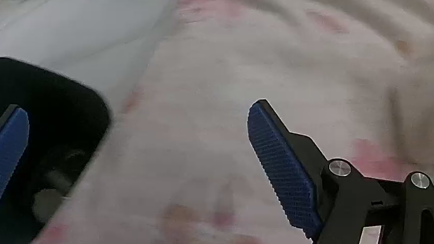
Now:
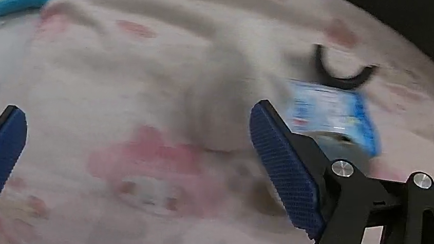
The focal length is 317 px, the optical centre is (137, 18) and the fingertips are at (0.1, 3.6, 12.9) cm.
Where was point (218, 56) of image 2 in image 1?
out of view
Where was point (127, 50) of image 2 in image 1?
[326, 46]
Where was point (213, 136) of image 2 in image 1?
[431, 149]
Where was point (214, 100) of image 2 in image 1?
out of view
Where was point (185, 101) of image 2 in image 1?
[391, 110]
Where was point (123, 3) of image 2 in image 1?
out of view
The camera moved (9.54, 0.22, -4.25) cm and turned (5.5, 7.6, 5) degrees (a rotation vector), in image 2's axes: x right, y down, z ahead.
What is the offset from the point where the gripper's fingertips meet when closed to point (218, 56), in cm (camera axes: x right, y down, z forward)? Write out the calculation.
Match in image 1: out of view, so can't triangulate
Depth ≈ 15.0 cm
Right of the camera = (x - centre x) × depth / focal length = (218 - 137) × 15.0 / 317 = 3.8 cm
Down from the camera = (y - centre y) × depth / focal length = (56 - 18) × 15.0 / 317 = 1.8 cm
From the fingertips = (right, down, depth) - fingertips = (3.8, 1.8, 15.0) - (0.1, 3.6, 12.9) = (3.7, -1.8, 2.1) cm
Between the fingers? no
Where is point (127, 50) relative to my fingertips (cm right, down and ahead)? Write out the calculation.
Match in image 1: (326, 46)
Lens distortion: too large to triangulate
Depth ≈ 21.4 cm
Right of the camera = (x - centre x) × depth / focal length = (127 - 137) × 21.4 / 317 = -0.7 cm
Down from the camera = (y - centre y) × depth / focal length = (50 - 18) × 21.4 / 317 = 2.2 cm
From the fingertips = (right, down, depth) - fingertips = (-0.7, 2.2, 21.4) - (0.1, 3.6, 12.9) = (-0.8, -1.4, 8.5) cm
Between the fingers? no
